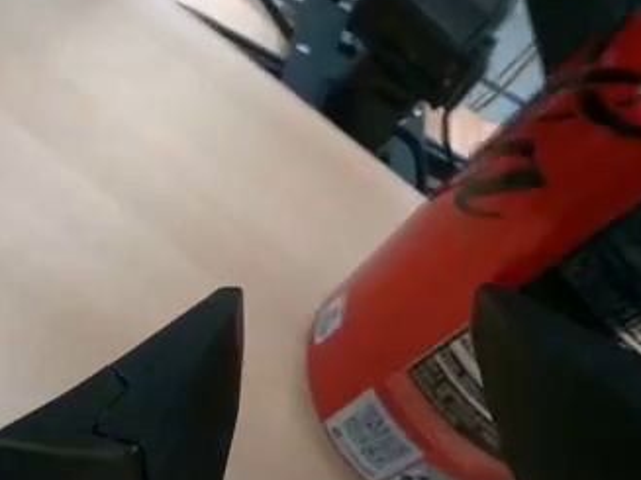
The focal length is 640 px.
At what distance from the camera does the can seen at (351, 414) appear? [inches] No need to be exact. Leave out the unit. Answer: 6
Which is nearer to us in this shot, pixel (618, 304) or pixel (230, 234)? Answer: pixel (618, 304)
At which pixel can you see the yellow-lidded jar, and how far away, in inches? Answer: yellow-lidded jar not found
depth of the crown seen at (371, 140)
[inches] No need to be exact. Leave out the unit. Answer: can't see any crown
